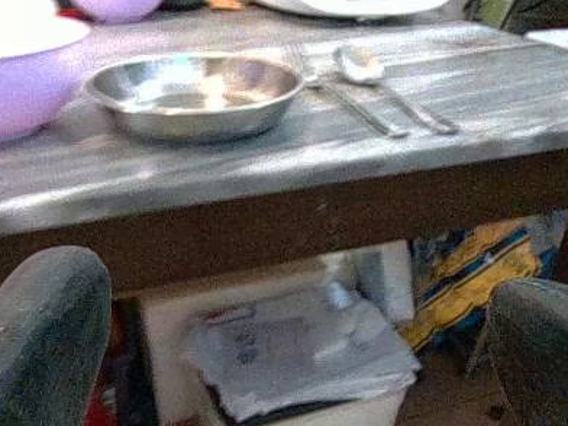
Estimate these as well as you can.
Give me the depth of the spot at pixel column 377, row 209. In centimetres, please.
Answer:
45.7
Work out how far the spot at pixel column 384, row 315 is from the spot at pixel column 271, row 280. In centimetres, please.
Answer:
20.4
please estimate depth for the spot at pixel column 413, row 174
In centimetres, please.
Answer:
45.0
Which one is less deep in the scene, the spot at pixel column 336, row 183 or the spot at pixel column 271, row 280?
Answer:
spot at pixel column 336, row 183
Which of these is closer to the viewer: the spot at pixel column 445, row 276 or the spot at pixel column 286, row 128?
Answer:
spot at pixel column 286, row 128
